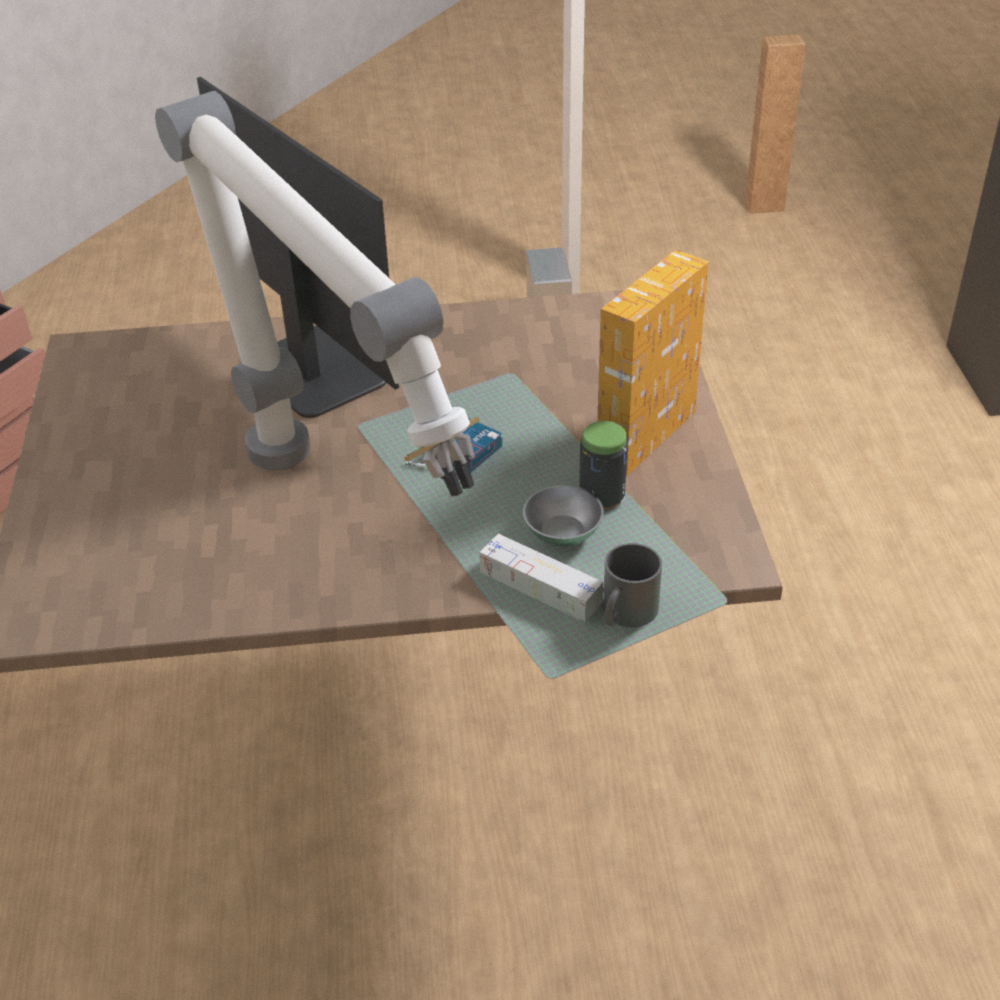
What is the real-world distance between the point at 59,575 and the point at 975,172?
3527 mm

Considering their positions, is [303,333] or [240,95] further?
[240,95]

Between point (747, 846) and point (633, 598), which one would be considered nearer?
point (633, 598)

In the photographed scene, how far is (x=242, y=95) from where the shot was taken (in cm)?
468.2

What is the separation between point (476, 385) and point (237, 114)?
0.57m

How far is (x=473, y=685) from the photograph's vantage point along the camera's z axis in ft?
9.36

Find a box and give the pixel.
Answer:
[541,577]

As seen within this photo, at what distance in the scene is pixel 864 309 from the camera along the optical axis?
3.87m

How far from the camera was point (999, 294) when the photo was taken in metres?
3.37

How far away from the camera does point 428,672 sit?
2.88m

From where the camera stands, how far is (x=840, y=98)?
16.046 ft

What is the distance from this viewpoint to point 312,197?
2025 millimetres

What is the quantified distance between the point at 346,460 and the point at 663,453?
0.50m

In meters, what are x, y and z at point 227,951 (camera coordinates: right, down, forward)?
(-0.480, 0.796, 2.403)

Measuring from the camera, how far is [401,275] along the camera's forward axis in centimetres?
406.6

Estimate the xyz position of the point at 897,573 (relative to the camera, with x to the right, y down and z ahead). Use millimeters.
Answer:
(896, 166, 3072)

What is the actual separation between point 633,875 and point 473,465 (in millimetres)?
890

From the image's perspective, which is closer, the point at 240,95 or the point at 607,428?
the point at 607,428
